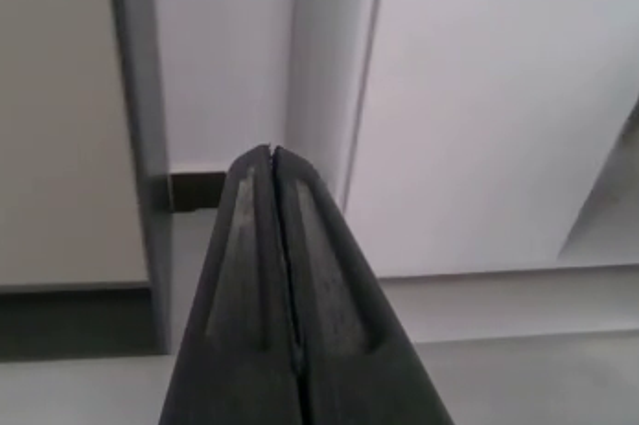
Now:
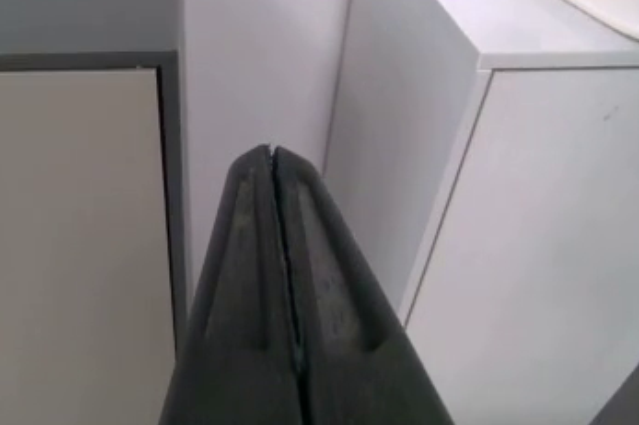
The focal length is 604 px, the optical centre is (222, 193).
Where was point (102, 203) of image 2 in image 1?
out of view
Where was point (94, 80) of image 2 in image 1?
out of view
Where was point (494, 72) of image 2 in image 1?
out of view
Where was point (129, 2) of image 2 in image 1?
out of view
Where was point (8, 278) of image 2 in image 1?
out of view
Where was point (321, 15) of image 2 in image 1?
out of view
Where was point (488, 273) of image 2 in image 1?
out of view
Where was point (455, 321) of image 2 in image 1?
out of view
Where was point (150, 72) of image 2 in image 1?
out of view
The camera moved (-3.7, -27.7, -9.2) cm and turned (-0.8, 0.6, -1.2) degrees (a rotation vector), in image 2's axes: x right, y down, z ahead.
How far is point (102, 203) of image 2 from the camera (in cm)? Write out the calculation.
Same point in image 1: out of view, so can't triangulate
Estimated depth ≈ 37.0 cm
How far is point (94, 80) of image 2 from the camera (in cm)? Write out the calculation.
Same point in image 1: out of view, so can't triangulate
Estimated depth ≈ 31.6 cm
